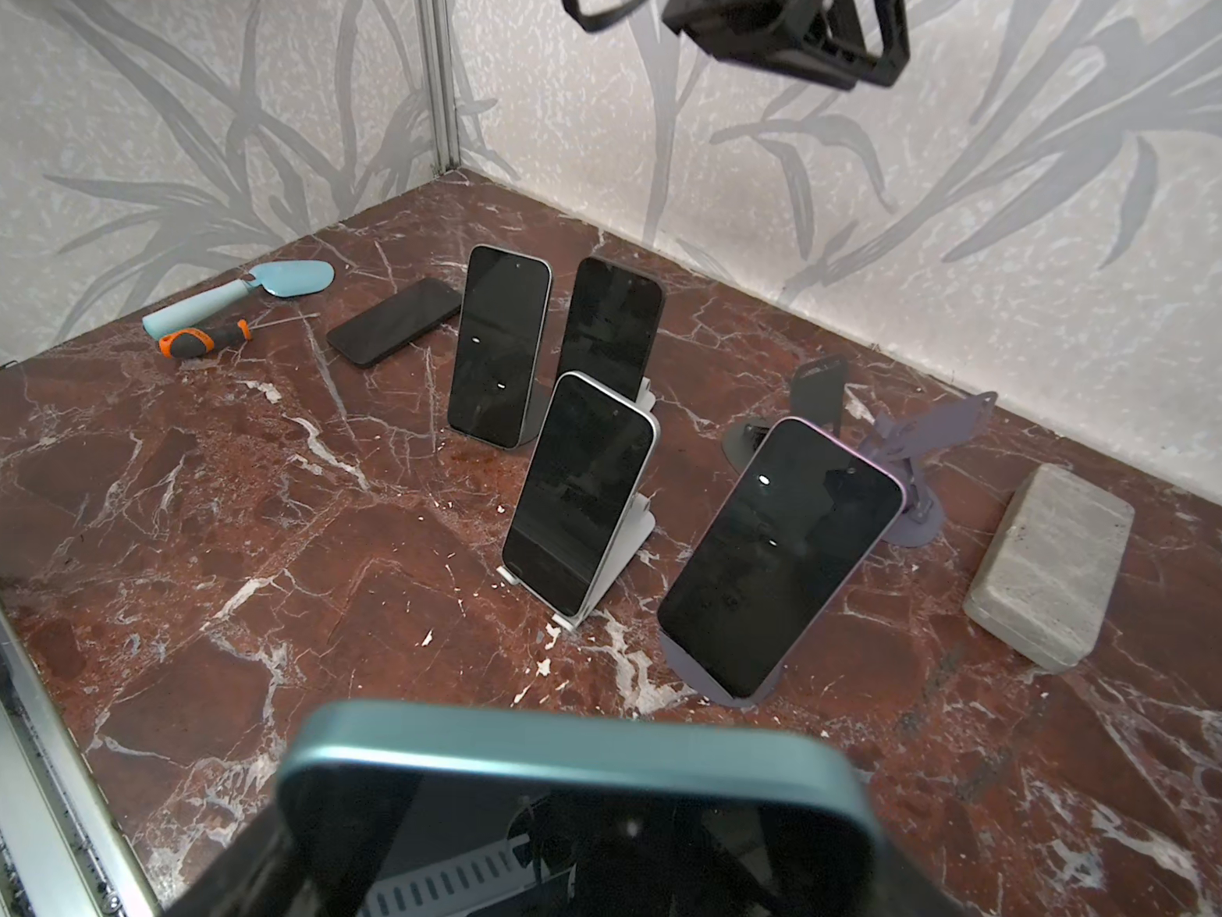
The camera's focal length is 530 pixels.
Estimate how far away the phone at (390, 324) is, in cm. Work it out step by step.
Actual size ≈ 14.4 cm
Opposite edges: (341, 353), (453, 288)
Apparent size = sqrt((453 - 341)^2 + (353 - 288)^2) = 129 px
Depth = focal length * actual size / apparent size = 530 * 14.4 / 129 = 59.2 cm
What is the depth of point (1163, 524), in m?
0.446
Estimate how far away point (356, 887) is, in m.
0.074
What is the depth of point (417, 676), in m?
0.350
